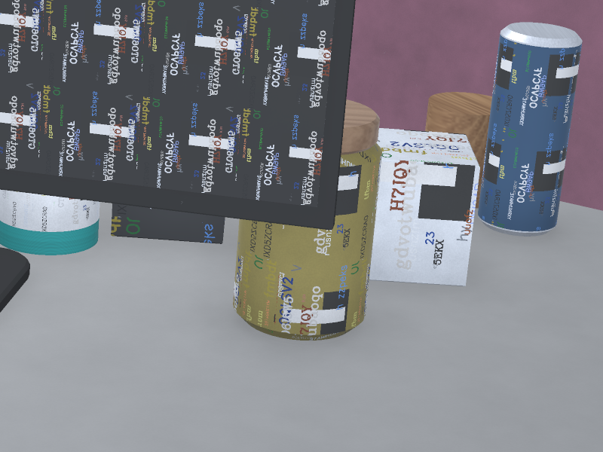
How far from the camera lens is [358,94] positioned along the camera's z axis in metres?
1.642

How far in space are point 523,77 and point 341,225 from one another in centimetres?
23.6

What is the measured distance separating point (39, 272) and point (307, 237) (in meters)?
0.181

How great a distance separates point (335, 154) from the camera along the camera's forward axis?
84.9cm

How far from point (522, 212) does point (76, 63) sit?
14.45 inches

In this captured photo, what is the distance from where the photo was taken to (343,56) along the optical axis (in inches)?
32.77

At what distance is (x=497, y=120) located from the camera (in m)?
1.095

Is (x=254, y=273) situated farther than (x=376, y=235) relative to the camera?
No

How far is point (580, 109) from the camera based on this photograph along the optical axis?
5.060 feet

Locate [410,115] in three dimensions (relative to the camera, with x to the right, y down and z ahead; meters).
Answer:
(0.105, -0.107, 1.623)

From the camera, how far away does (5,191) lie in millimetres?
1004

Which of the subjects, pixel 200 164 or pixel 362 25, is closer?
pixel 200 164

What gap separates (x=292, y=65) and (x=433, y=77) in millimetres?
778

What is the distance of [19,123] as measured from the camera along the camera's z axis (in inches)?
34.10

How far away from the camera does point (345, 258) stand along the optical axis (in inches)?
35.56

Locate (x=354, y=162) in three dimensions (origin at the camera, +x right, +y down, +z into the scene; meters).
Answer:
(0.028, -0.034, 0.887)

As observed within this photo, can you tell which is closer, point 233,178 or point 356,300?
point 233,178
